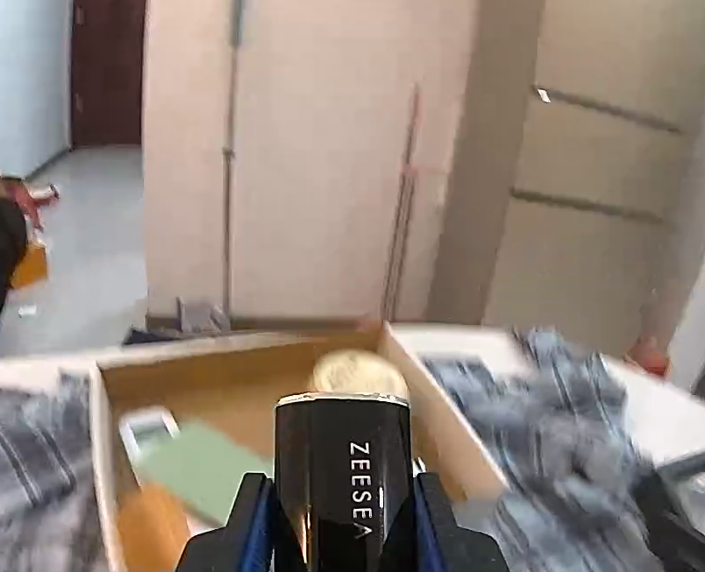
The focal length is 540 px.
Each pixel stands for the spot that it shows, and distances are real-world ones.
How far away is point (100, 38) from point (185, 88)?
9.372 ft

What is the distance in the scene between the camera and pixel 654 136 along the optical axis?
3.820 feet

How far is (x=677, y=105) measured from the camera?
1.129 m

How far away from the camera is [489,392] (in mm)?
442

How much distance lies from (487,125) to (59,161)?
3.436m

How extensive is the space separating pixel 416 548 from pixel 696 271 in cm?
176.1

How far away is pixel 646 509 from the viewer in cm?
18.7

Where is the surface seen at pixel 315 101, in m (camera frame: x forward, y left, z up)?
(1.522, 0.106, 0.546)

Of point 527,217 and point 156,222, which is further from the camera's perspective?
point 156,222

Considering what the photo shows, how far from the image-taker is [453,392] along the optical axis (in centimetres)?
44.4

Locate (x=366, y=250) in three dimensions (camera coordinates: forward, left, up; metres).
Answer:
(1.749, -0.044, 0.114)

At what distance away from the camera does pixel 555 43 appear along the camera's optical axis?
105.2 cm

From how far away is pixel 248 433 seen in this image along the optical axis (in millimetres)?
375

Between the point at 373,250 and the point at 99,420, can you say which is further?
the point at 373,250

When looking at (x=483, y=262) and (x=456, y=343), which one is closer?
(x=456, y=343)

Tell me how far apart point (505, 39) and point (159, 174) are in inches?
41.58

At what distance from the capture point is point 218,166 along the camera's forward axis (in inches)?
61.57

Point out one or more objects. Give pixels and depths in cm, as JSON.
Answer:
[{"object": "glossy black box marked ZEESEA", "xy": [344, 490], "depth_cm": 10.3}, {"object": "cardboard box", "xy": [460, 428], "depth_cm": 36.1}]
